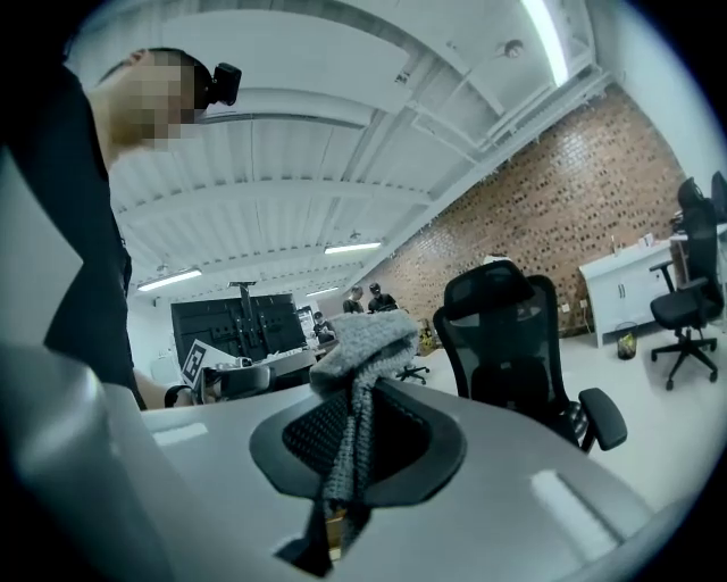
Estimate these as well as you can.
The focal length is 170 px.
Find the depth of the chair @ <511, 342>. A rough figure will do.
21 in.

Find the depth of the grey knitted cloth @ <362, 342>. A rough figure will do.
4 in.

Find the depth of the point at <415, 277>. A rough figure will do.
144 in.

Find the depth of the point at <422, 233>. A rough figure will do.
129 in.

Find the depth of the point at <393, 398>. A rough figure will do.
3 in.

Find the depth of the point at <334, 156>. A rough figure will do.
63 in.

